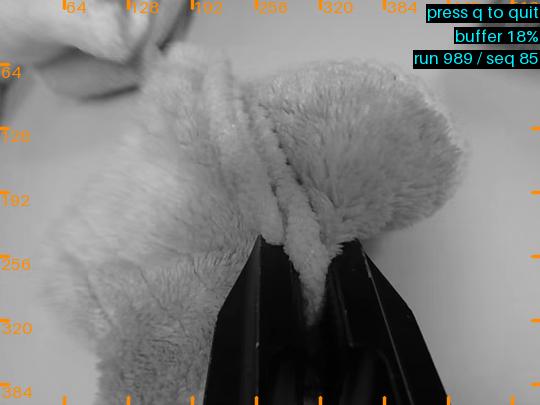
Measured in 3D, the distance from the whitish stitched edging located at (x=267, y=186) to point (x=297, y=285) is 2.3 centimeters.
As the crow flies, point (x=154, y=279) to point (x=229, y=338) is 4.3 centimeters.
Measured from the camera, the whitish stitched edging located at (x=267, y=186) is 7.9 centimeters away.
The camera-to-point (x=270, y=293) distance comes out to 6.4 centimeters.
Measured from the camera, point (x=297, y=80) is 9.1 centimeters away.
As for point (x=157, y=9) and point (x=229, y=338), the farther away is point (x=157, y=9).
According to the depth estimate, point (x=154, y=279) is 9.6 centimeters from the camera.
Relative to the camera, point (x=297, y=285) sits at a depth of 6.7 centimeters.
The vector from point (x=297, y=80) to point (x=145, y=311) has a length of 6.9 centimeters.
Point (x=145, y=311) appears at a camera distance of 9.2 centimeters.
